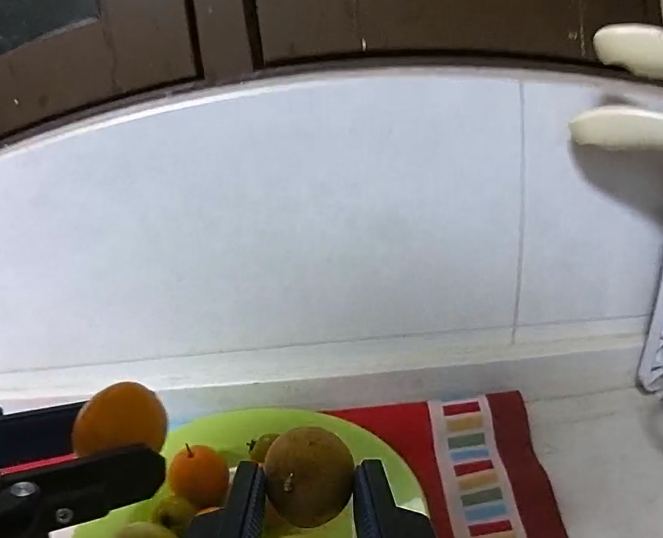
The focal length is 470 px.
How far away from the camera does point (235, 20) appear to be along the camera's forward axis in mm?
321

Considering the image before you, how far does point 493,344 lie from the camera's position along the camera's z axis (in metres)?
0.348

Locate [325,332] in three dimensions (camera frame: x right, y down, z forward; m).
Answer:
(-0.005, 0.047, 0.345)

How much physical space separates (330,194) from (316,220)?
2.1 cm

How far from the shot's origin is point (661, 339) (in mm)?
305

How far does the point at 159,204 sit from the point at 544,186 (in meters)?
0.265

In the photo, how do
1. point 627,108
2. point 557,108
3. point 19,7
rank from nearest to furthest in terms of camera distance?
point 627,108 < point 557,108 < point 19,7

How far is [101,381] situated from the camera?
0.350m

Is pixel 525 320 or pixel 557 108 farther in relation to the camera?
pixel 525 320

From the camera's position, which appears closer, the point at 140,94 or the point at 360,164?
the point at 360,164

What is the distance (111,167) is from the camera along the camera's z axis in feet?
0.963

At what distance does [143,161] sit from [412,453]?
0.891 feet

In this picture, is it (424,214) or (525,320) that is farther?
(525,320)

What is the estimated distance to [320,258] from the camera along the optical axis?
1.062 ft

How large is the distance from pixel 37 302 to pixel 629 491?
0.468 m

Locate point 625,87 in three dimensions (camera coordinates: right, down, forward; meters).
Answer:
(0.220, -0.147, 0.287)

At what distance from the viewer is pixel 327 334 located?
34.5cm

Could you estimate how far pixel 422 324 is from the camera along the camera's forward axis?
13.53 inches

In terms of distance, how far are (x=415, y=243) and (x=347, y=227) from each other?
48 millimetres

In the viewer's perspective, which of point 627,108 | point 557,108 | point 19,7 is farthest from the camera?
point 19,7

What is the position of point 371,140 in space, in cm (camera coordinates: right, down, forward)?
(2.6, -8.3, 29.4)

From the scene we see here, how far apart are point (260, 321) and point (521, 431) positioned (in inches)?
8.13

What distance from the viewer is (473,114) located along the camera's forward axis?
287 mm
